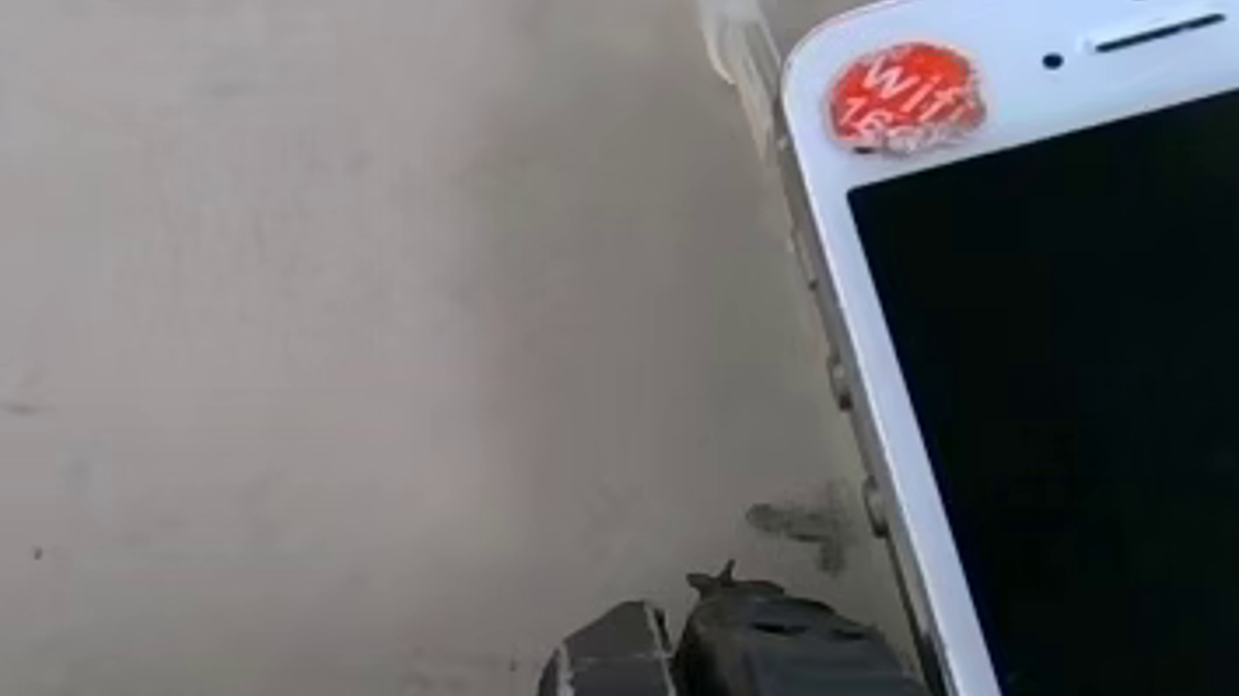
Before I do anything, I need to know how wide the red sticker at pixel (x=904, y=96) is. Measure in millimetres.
11
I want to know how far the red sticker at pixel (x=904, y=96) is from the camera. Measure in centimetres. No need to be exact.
10
